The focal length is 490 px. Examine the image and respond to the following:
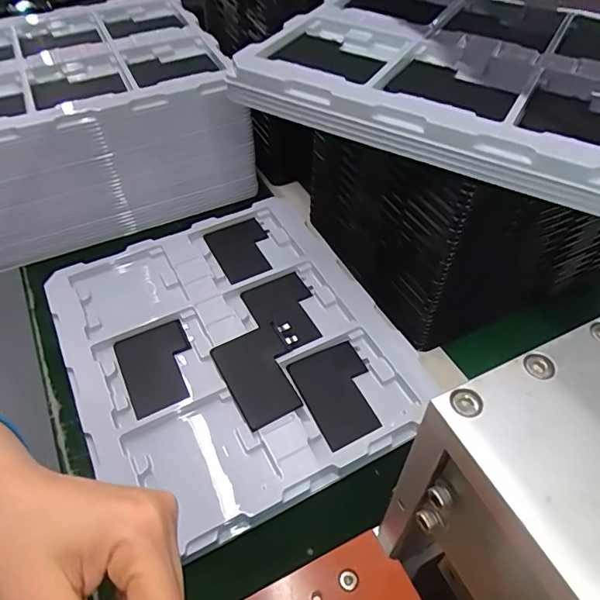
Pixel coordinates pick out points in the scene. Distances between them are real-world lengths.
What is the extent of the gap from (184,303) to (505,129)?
1.033 ft

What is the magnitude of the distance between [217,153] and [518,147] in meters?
0.338

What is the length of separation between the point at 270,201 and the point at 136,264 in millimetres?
169

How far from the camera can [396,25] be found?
430 millimetres

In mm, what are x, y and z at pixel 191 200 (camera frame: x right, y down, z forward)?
(-125, -115, 566)

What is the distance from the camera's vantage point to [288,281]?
0.507m

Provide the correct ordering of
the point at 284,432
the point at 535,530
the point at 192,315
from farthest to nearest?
the point at 192,315
the point at 284,432
the point at 535,530

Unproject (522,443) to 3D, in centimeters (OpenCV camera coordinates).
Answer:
(6.5, 4.2, 14.3)

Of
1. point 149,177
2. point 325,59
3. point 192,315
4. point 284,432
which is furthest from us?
point 149,177

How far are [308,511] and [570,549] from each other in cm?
27.2

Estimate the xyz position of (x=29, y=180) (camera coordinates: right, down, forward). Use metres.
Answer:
(-0.261, -0.116, 0.476)

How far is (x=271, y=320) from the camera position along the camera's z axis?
17.99 inches

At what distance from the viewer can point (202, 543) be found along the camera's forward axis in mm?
342

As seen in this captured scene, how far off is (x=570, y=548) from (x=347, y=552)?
0.470 ft

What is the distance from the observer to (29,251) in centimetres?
53.4

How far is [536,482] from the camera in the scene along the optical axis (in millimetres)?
137

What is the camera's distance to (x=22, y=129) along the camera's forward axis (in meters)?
0.441

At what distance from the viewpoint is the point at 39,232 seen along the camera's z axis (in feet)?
1.696

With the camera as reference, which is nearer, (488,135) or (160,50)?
(488,135)

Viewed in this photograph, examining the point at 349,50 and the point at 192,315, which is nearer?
the point at 349,50

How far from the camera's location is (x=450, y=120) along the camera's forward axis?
0.320m

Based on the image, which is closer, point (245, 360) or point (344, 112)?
point (344, 112)

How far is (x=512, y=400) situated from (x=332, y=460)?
242mm
